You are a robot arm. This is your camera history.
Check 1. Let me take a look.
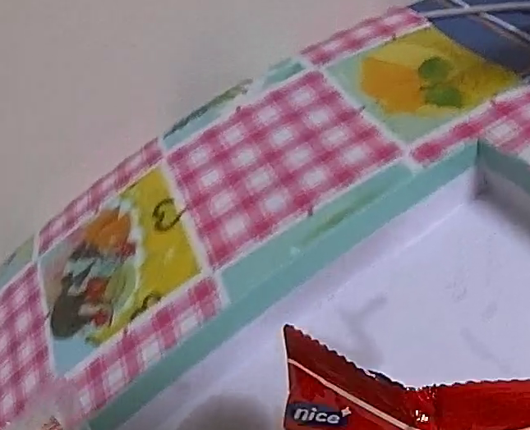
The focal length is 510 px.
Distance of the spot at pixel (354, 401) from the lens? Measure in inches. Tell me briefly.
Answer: It's 3.9 inches away.
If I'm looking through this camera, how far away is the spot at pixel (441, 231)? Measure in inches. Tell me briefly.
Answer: About 8.8 inches from the camera.
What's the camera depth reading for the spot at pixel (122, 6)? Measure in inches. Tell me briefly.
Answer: It's about 13.7 inches away.
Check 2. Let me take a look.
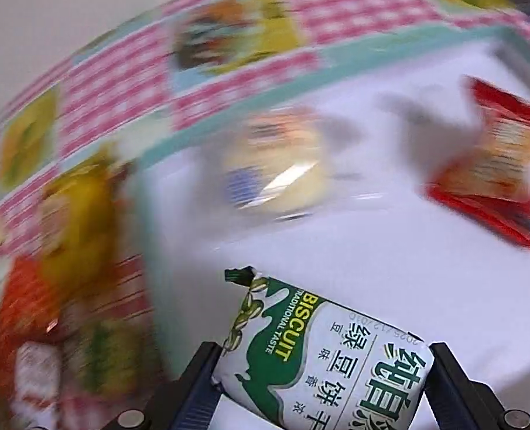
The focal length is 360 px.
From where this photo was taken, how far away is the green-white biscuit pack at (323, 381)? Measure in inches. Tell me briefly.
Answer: 3.6 inches.
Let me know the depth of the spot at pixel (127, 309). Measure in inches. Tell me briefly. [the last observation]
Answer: The camera is 8.6 inches from the spot at pixel (127, 309).
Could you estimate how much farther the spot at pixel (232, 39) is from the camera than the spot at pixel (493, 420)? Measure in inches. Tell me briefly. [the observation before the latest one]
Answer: Close to 12.0 inches.
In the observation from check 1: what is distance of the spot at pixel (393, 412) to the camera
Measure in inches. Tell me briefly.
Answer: About 3.7 inches.
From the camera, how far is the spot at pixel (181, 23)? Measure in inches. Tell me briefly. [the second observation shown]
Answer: Maybe 12.7 inches.
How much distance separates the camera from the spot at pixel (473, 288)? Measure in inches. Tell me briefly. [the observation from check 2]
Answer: It's roughly 6.4 inches from the lens.
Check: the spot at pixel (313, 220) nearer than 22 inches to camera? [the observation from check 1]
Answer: yes
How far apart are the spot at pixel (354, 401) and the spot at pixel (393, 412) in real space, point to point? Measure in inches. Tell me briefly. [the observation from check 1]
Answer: Around 0.4 inches, point to point.
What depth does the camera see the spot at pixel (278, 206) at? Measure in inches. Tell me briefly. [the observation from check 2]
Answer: Approximately 6.4 inches.
